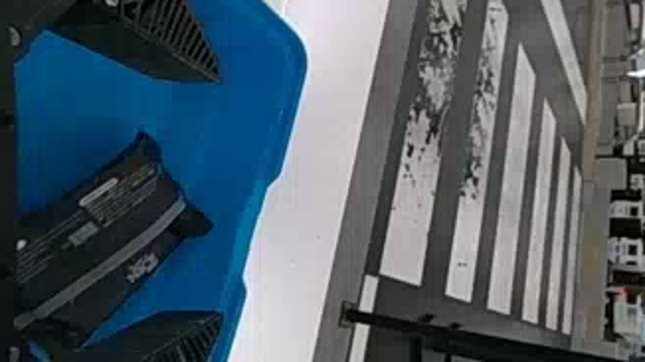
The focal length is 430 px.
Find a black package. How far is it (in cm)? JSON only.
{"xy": [97, 242], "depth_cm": 25.9}
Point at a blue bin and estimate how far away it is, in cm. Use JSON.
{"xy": [88, 101], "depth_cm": 28.5}
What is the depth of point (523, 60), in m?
3.687
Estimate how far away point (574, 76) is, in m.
5.579
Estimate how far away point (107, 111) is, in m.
0.296
